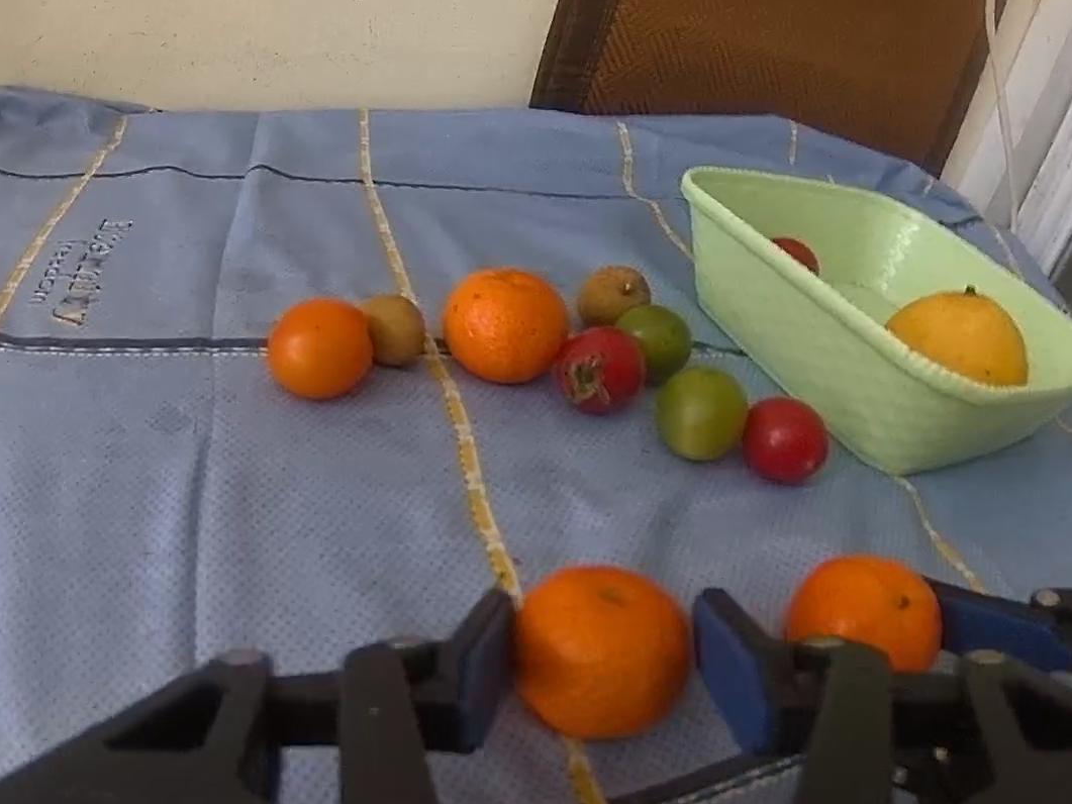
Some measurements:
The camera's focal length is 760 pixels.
**Question:** What would you say the width of the small red fruit at x=785, y=437 is? Reply in plain English.
**Answer:** A gripper closing on the small red fruit at x=785, y=437 needs an opening of about 28 mm.

**Question:** Out of the pale green basket at x=897, y=410 and the blue cloth at x=139, y=511, which is closer in? Reply in plain English.
**Answer:** Between the pale green basket at x=897, y=410 and the blue cloth at x=139, y=511, the one more in the foreground is the blue cloth.

**Question:** How far is the pale green basket at x=897, y=410 away from the small red fruit at x=785, y=437? Reply in plain English.
**Answer:** Measured in 3D, the distance from the pale green basket at x=897, y=410 to the small red fruit at x=785, y=437 is 43 mm.

